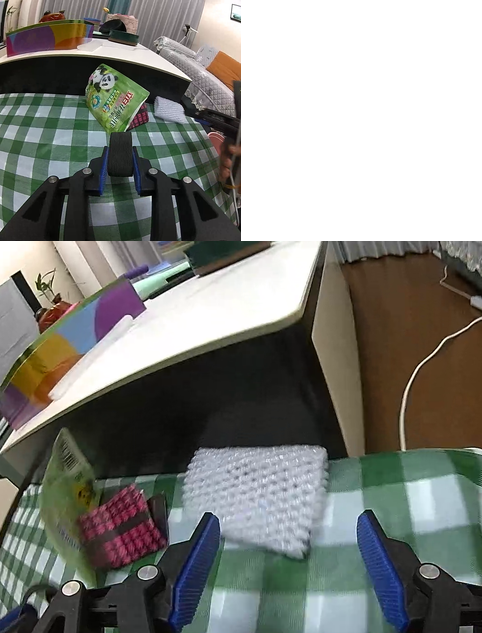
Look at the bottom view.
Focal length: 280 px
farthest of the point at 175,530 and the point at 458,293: The point at 458,293.
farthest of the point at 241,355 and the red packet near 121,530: The red packet near 121,530.
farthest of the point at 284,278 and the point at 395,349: The point at 395,349.
